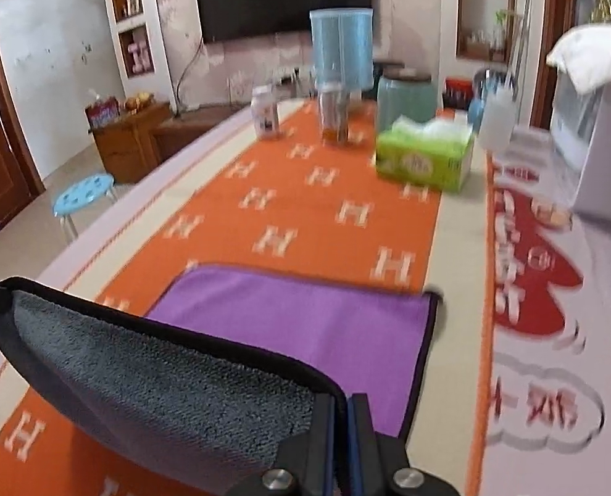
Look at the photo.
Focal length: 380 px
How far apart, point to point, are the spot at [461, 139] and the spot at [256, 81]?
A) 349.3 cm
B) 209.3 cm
B)
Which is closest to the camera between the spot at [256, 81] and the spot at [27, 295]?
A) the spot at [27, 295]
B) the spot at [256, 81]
A)
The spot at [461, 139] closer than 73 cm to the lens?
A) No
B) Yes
B)
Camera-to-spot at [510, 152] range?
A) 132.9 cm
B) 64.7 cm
B)
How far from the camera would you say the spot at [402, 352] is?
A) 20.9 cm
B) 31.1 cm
B)
